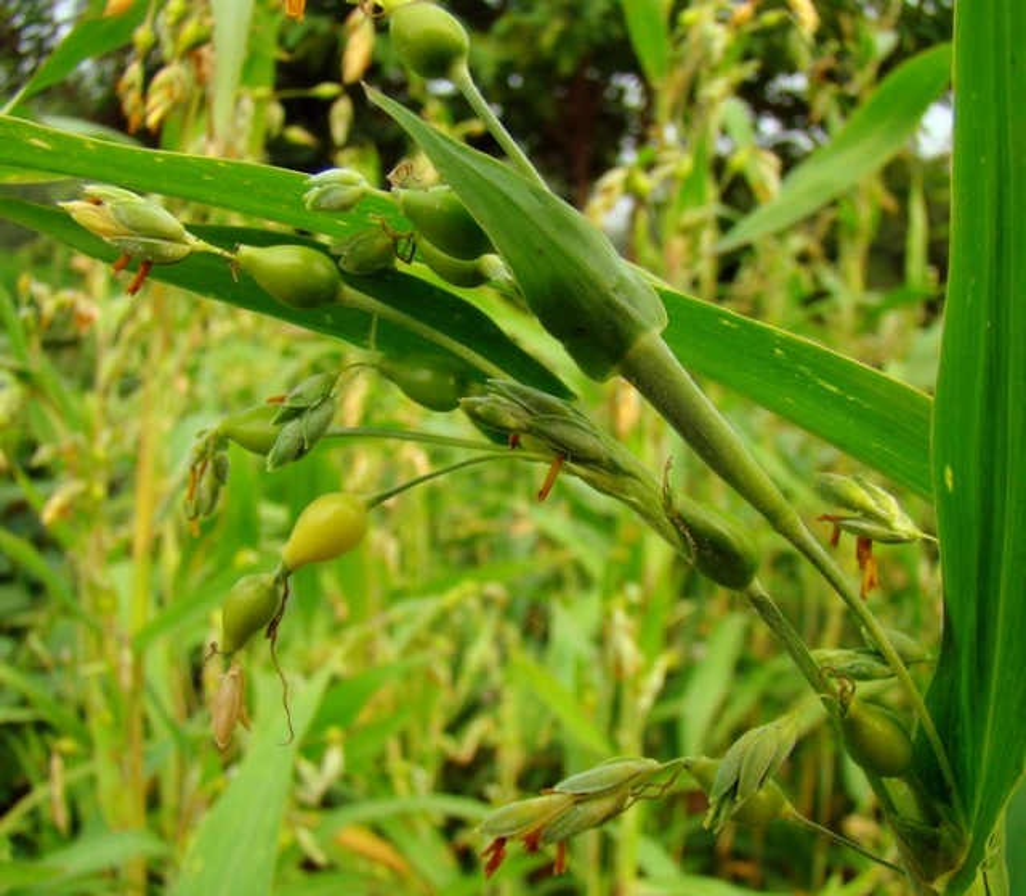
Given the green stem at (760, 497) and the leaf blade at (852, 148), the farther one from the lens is the leaf blade.
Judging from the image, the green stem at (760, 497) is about 1.7 inches long.
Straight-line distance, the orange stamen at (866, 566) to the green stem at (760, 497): 0.9 inches.
